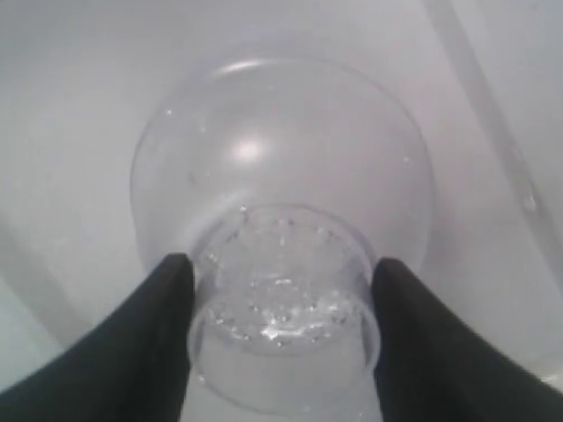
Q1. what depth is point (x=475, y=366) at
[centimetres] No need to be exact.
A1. 8 centimetres.

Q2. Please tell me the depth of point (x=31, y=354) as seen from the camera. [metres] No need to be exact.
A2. 0.20 metres.

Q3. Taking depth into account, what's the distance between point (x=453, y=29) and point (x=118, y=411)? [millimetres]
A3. 140 millimetres.

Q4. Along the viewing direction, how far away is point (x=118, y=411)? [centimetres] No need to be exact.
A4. 7 centimetres.

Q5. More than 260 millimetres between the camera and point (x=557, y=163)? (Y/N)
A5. N.

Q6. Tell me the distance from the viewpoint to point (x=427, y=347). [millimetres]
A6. 86 millimetres.

